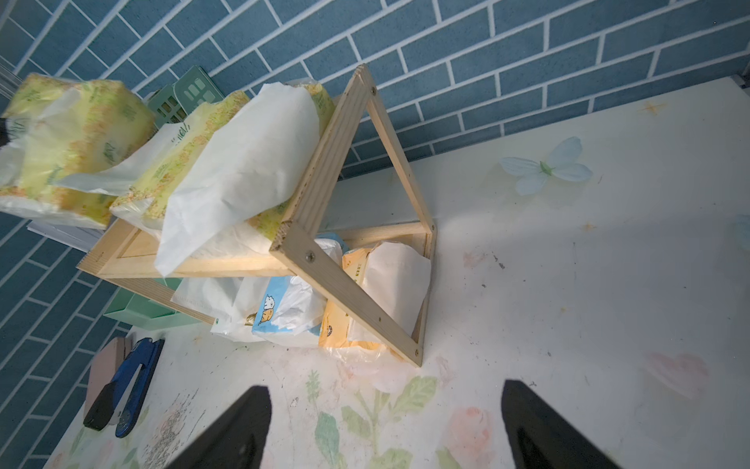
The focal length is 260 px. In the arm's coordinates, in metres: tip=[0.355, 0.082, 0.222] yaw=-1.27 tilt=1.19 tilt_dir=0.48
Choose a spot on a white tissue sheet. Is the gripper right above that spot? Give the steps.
White tissue sheet: pixel (243, 176)
Going straight down, the gripper lands at: (476, 446)
Offset right in the picture ≈ -0.056 m
Offset up in the picture ≈ 0.089 m
Picture right, in the arm's axes = (cos(yaw), sin(yaw)) = (cos(-1.27), sin(-1.27)) = (0.296, -0.955)
Picture up, in the arm's axes = (-sin(yaw), cos(yaw)) = (0.955, 0.296)
Move = offset right × picture right + offset up × picture up = -0.056 × (0.296, -0.955) + 0.089 × (0.955, 0.296) = (0.068, 0.080) m
New position = tip + move = (0.355, 0.082) + (0.068, 0.080) = (0.423, 0.162) m
Length of the move = √(0.068² + 0.080²) = 0.105 m
Lined up (within 0.02 m)? 0.105 ≥ 0.02, so no
